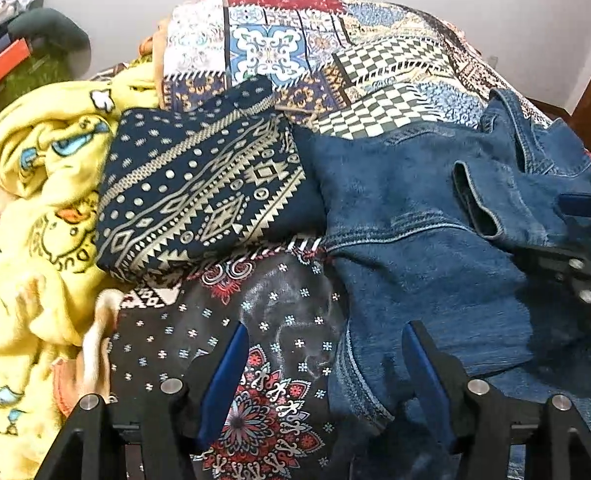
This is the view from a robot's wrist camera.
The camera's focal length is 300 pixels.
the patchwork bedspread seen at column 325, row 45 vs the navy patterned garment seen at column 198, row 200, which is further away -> The patchwork bedspread
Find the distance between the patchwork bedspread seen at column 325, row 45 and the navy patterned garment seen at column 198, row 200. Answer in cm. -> About 40cm
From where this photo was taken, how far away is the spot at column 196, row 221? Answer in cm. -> About 25cm
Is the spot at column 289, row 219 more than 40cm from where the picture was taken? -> No
